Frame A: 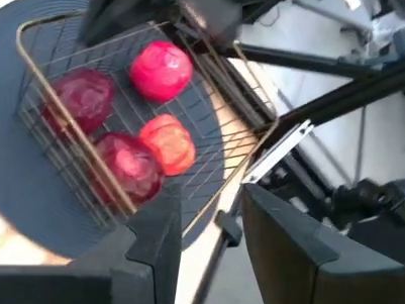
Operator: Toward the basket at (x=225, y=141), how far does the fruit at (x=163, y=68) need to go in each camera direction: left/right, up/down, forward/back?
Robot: right 9.9 centimeters, then down 9.3 centimeters, then forward 13.1 centimeters
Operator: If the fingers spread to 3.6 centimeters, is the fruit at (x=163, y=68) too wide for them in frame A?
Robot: yes
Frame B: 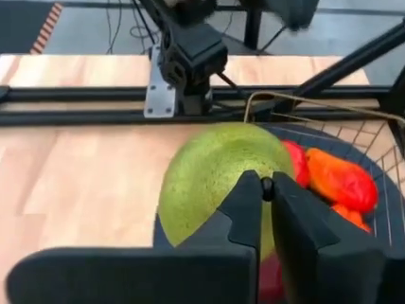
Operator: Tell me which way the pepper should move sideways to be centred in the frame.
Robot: left
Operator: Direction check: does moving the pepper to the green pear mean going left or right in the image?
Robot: left
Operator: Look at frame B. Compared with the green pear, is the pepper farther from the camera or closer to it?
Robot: farther
